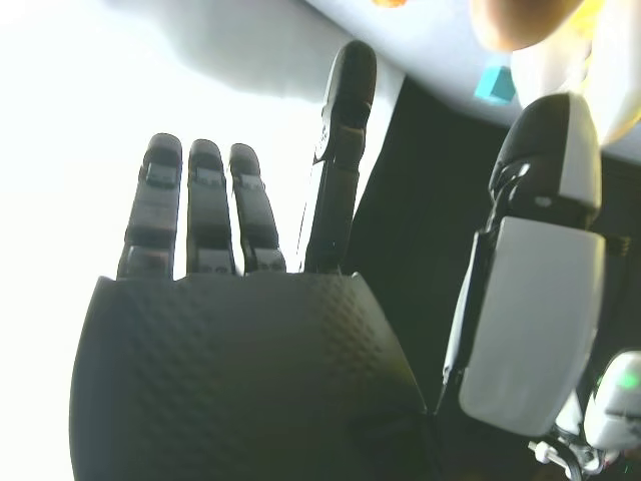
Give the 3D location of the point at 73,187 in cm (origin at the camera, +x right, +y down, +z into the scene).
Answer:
(-22.0, -5.4, 27.0)

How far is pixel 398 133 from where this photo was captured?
62.0 cm

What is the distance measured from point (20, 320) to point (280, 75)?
0.350 meters

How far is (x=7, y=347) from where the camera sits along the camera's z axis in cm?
27.1

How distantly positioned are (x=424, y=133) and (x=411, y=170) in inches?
3.00

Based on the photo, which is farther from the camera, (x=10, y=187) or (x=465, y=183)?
(x=465, y=183)

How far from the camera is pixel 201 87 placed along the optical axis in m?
0.305

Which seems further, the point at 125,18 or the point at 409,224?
the point at 409,224

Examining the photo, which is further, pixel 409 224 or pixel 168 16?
pixel 409 224

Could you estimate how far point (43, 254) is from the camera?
0.271 m

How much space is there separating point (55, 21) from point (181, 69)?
95 mm

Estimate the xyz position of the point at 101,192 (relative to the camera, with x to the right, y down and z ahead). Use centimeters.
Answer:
(-20.2, -5.2, 28.2)

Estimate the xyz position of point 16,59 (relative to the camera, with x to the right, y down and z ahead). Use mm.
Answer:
(-231, -143, 224)

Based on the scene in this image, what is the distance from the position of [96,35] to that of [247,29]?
0.136 meters

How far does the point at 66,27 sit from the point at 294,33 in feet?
0.690

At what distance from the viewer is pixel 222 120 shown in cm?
32.8

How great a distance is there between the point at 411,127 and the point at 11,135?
59.1 cm

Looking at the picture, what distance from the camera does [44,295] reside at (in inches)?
10.95

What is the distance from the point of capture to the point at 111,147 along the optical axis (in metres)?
0.277

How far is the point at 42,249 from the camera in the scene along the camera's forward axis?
0.884ft

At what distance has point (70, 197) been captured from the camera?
0.271 metres

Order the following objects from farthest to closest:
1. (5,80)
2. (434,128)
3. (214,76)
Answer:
(434,128) → (214,76) → (5,80)

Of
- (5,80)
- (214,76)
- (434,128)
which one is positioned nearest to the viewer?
(5,80)
